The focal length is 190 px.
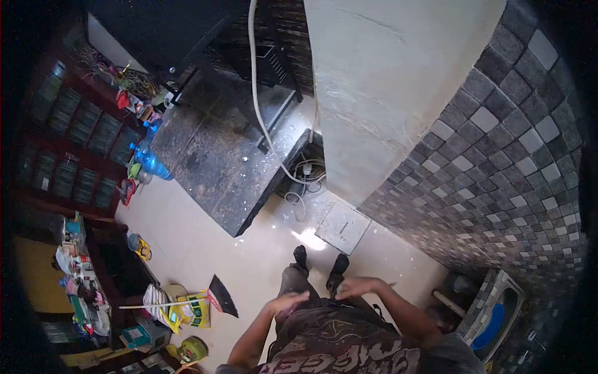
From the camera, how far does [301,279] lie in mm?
775

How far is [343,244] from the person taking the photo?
1.323 m

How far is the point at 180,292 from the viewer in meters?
1.222

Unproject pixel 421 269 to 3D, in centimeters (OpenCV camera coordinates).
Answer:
(89.7, 59.0, 111.5)

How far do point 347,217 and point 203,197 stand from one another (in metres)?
1.034

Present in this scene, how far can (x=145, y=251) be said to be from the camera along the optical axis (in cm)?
152.0

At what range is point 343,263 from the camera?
1.245 m

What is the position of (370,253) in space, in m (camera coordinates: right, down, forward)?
(0.506, 0.462, 1.254)

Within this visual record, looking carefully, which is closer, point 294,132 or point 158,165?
point 294,132

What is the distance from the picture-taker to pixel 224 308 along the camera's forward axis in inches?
49.31

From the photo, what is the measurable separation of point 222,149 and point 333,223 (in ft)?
3.172

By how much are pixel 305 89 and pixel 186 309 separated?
1632 millimetres

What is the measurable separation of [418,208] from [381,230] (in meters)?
0.742

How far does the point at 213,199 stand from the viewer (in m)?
0.669

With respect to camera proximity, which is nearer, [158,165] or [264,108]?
[264,108]

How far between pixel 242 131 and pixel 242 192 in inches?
9.35

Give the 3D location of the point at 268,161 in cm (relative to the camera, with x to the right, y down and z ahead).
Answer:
(-11.0, -9.8, 65.5)

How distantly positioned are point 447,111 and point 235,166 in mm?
658

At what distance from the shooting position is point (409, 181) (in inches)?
19.06

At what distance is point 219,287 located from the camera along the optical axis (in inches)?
51.63

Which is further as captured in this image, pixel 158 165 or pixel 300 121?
pixel 158 165
